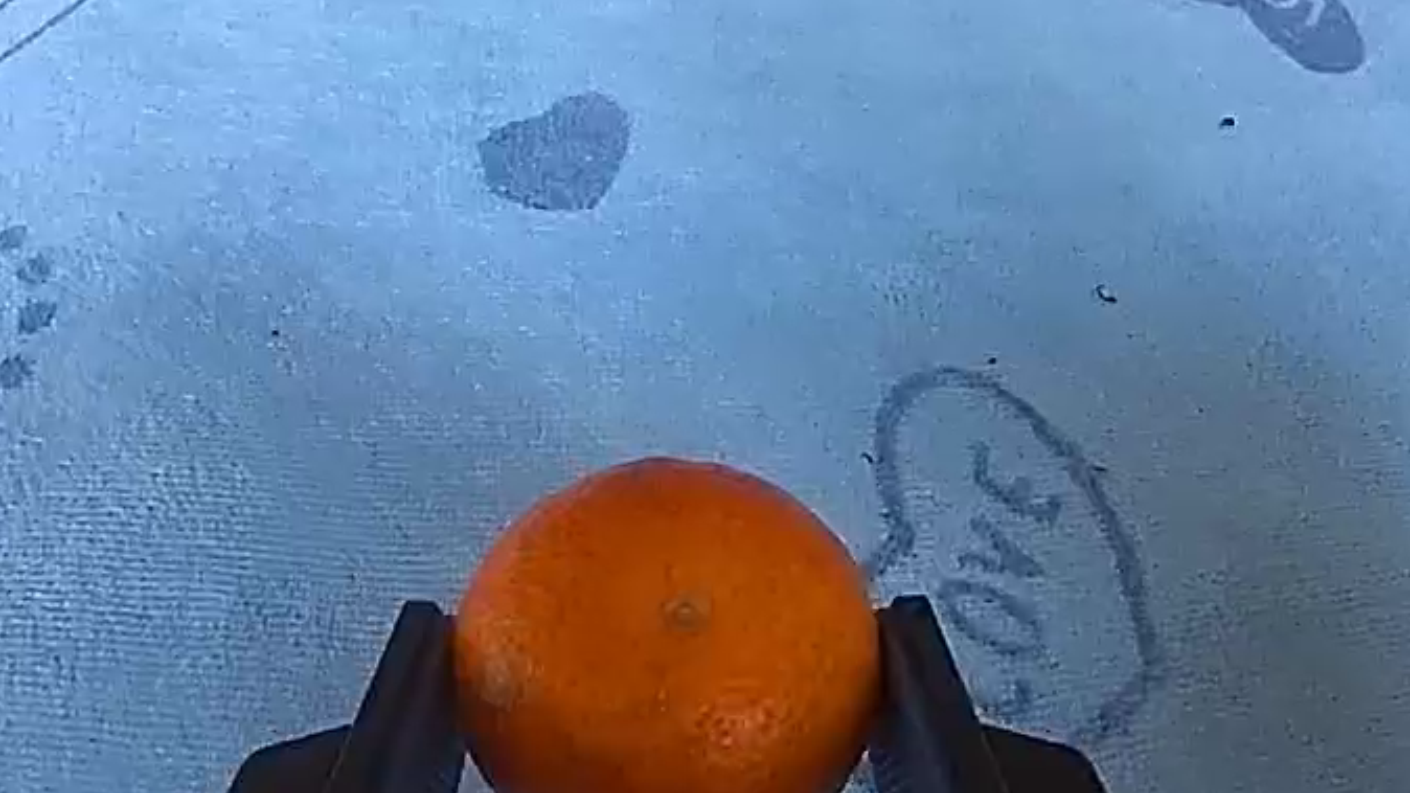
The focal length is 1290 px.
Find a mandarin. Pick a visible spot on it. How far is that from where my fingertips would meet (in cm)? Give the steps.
Where the fingertips would meet: pixel (663, 641), depth ≈ 13.1 cm
Mandarin: pixel (670, 664), depth ≈ 10.4 cm
Ahead = object depth - fingertip depth = 10.4 - 13.1 = -2.7 cm
Right of the fingertips ≈ 0.1 cm
Down from the fingertips ≈ -0.5 cm
Total distance = √(ahead² + right² + down²) = √((-2.7)² + 0.1² + (-0.5)²) = 2.7 cm
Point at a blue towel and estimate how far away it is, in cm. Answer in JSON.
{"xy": [471, 99], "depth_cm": 27.5}
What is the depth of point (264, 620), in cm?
17.9
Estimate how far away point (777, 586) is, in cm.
10.9
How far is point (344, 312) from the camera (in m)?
0.226
